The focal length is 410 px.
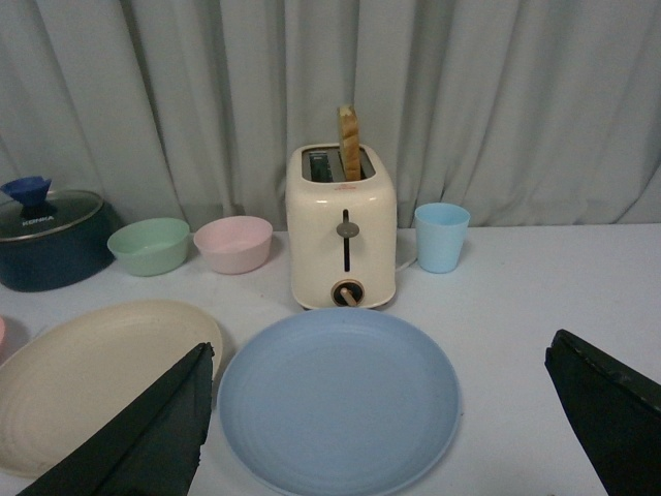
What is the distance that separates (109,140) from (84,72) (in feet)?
0.31

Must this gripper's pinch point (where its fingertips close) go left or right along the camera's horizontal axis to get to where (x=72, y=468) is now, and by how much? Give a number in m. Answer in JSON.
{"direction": "left", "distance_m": 0.046}

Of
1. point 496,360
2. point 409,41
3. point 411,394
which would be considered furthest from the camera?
point 409,41

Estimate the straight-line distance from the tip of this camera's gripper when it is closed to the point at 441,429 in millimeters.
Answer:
301

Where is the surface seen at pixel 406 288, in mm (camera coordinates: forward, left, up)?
(566, -103, -49)

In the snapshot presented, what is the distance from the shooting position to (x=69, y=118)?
595 millimetres

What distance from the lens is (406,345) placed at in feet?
1.47

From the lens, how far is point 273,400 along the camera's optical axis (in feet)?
1.32

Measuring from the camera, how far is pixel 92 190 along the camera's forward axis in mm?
660

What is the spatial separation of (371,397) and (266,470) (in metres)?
0.12

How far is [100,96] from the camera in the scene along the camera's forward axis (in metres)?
0.56

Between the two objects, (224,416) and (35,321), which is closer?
(224,416)

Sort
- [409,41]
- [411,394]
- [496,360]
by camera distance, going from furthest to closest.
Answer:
[409,41]
[496,360]
[411,394]

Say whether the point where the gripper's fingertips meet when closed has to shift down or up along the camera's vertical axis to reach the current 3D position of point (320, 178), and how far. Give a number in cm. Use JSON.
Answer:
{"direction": "up", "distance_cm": 11.3}

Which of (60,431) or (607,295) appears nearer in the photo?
(60,431)

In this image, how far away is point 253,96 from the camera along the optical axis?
56.7 cm

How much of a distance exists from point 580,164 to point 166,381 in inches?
28.13

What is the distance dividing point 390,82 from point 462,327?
333mm

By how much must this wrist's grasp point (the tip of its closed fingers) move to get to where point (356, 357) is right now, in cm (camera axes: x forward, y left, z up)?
(34.8, -2.0, -9.1)

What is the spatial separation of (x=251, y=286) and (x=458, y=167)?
1.181 ft

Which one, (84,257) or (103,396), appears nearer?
(103,396)

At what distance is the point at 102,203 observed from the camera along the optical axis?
2.055 feet

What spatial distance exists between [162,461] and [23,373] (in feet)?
1.54

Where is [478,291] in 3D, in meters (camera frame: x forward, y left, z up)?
(0.554, -0.199, -0.052)

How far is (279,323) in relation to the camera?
461mm

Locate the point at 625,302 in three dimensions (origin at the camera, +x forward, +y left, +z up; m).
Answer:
(0.527, -0.381, -0.064)

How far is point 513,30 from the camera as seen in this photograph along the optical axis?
53.1 cm
